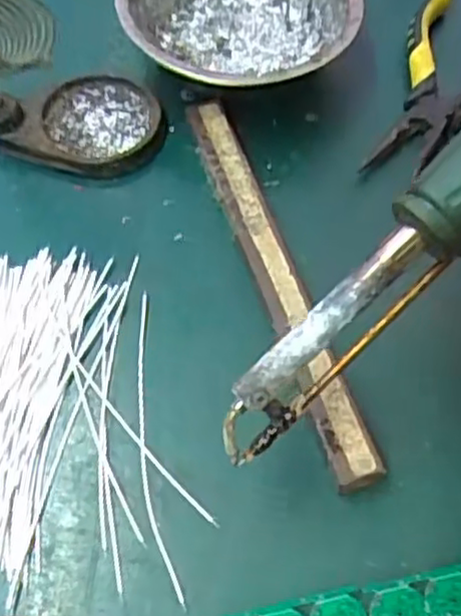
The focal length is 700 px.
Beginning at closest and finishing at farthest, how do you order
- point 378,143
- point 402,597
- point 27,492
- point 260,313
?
point 402,597 → point 27,492 → point 260,313 → point 378,143

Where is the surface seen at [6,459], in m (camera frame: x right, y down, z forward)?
(-0.093, 0.064, 0.289)

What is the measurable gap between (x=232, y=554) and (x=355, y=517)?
53mm

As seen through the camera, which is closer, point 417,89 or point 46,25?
point 46,25

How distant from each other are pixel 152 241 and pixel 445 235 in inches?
6.41

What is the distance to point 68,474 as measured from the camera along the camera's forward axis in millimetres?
291

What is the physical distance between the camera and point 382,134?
386 millimetres

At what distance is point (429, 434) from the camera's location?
11.89 inches

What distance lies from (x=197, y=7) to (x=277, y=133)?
0.311 feet

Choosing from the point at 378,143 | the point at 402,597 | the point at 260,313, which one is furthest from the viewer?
the point at 378,143

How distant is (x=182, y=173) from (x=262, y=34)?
0.09 metres

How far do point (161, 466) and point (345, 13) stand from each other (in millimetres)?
253

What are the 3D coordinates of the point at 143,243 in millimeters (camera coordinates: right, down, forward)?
(-43, -31, 353)

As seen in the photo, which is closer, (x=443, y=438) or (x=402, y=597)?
(x=402, y=597)

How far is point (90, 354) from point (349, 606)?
0.509 feet

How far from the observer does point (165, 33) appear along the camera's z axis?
0.41 meters

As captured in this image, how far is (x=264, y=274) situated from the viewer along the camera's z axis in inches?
12.85

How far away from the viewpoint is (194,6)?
419 mm

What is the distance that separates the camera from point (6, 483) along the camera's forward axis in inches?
11.20

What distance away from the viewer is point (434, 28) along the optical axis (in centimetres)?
42.2

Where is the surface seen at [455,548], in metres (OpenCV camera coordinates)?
(0.091, 0.097, 0.273)

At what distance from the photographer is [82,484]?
0.949ft

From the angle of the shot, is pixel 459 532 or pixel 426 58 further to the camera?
pixel 426 58
